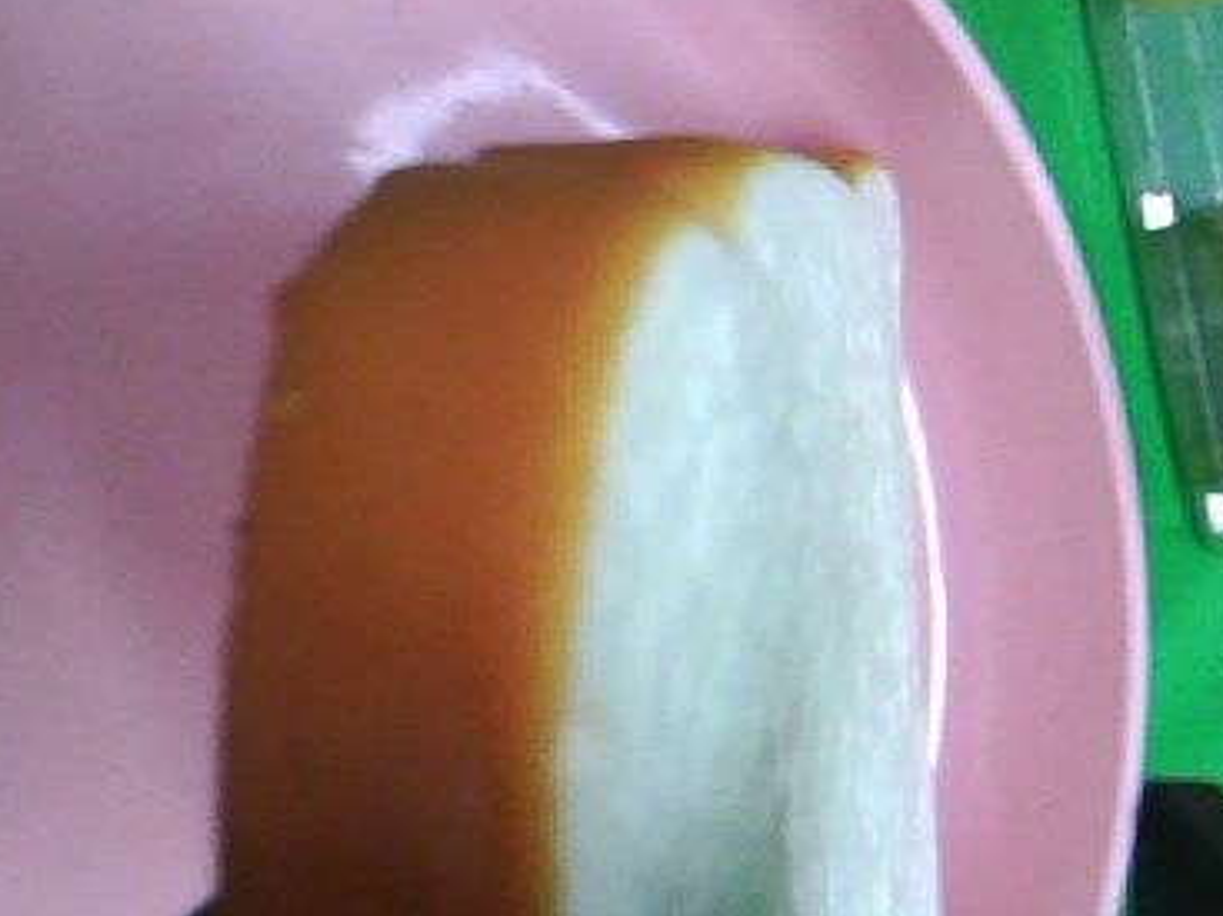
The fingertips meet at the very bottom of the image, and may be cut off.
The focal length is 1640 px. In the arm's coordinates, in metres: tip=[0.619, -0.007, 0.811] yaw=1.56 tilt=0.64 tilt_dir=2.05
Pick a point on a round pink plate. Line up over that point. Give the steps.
Round pink plate: at (74, 28)
Spot straight below the gripper: (374, 711)
Offset right in the image ~ -0.030 m
Offset up in the image ~ 0.070 m
Image right, in the arm's axes = (cos(yaw), sin(yaw)) = (cos(1.56), sin(1.56)) = (0.011, 1.000)
Image up, in the arm's axes = (-sin(yaw), cos(yaw)) = (-1.000, 0.011)
Move = offset right * image right + offset up * image up = -0.030 * (0.011, 1.000) + 0.070 * (-1.000, 0.011) = (-0.070, -0.029) m
Target = tip + move = (0.619, -0.007) + (-0.070, -0.029) = (0.549, -0.036) m
Distance to move = sqrt((-0.070)**2 + (-0.029)**2) = 0.076 m
Lined up already (within 0.02 m)? 0.076 >= 0.02, so no
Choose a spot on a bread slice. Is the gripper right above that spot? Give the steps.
Bread slice: at (481, 864)
Spot straight below the gripper: (374, 711)
Offset right in the image ~ -0.038 m (measured in the arm's xy plane; from this camera angle, the point appears right of the landing spot)
Offset up in the image ~ 0.019 m (measured in the arm's xy plane; from this camera angle, the point appears below the landing spot)
Image right, in the arm's axes = (cos(yaw), sin(yaw)) = (cos(1.56), sin(1.56)) = (0.011, 1.000)
Image up, in the arm's axes = (-sin(yaw), cos(yaw)) = (-1.000, 0.011)
Move = offset right * image right + offset up * image up = -0.038 * (0.011, 1.000) + 0.019 * (-1.000, 0.011) = (-0.019, -0.038) m
Target = tip + move = (0.619, -0.007) + (-0.019, -0.038) = (0.600, -0.045) m
Distance to move = sqrt((-0.019)**2 + (-0.038)**2) = 0.042 m
Lined up (within 0.02 m)? 0.042 >= 0.02, so no
